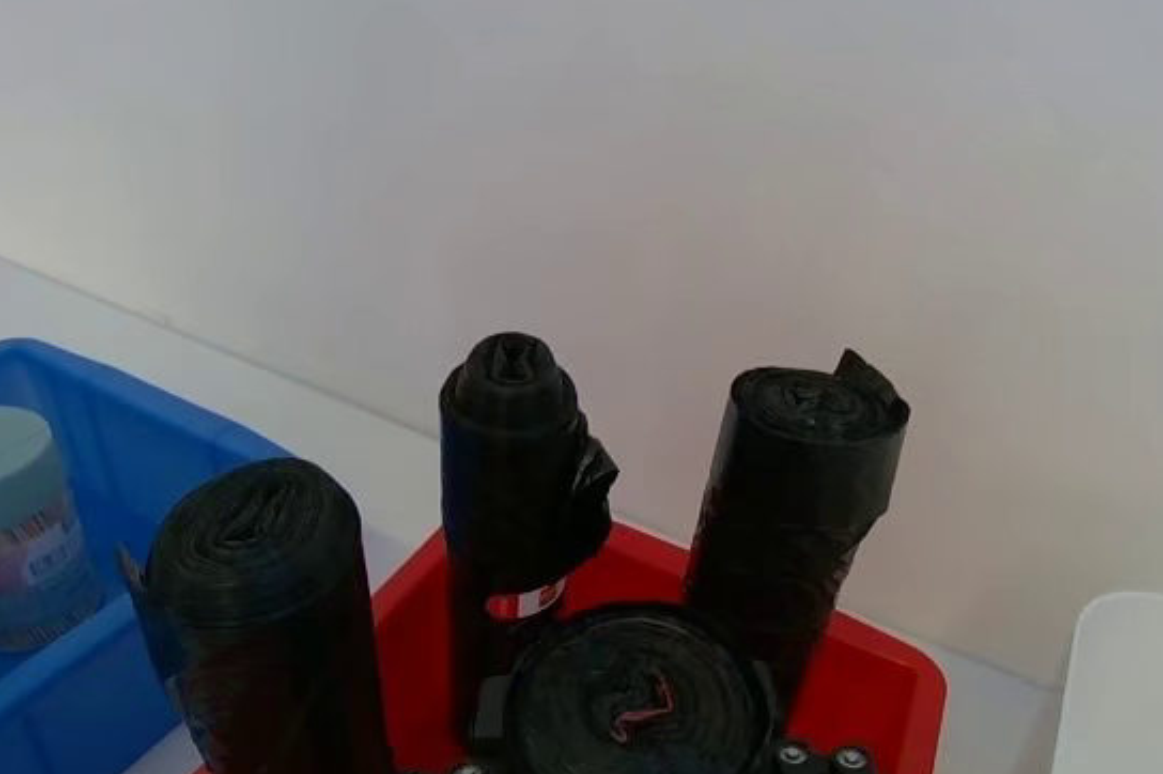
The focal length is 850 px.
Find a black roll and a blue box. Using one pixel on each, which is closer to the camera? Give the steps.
Black roll: pixel (807, 458), depth: about 20.7 cm
Blue box: pixel (33, 732), depth: about 23.9 cm
Compare the depths: 20.7 < 23.9
Closer to the camera: black roll
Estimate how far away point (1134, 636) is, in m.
0.252
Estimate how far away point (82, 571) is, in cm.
32.2
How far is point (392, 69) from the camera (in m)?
0.361
